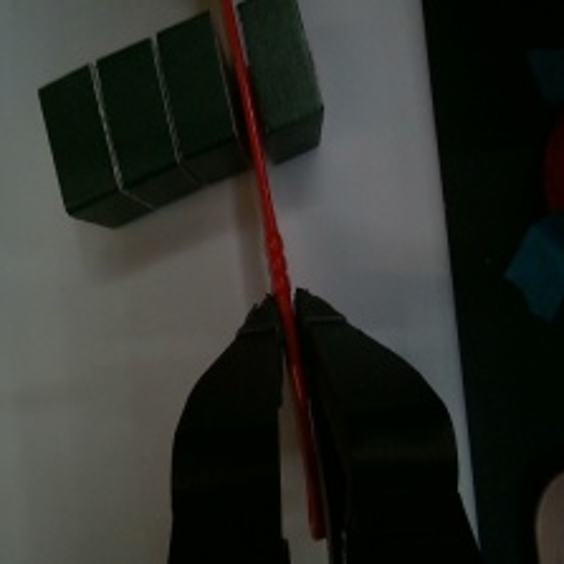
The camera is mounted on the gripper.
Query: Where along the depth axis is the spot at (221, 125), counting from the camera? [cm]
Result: 12.9 centimetres.
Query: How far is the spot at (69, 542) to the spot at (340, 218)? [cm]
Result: 15.8 centimetres.
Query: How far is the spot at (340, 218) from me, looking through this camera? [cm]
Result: 16.8 centimetres.
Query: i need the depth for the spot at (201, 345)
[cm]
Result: 17.0 centimetres.
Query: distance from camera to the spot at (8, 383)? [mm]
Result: 172 millimetres.
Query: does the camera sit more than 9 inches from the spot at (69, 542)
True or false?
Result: False.
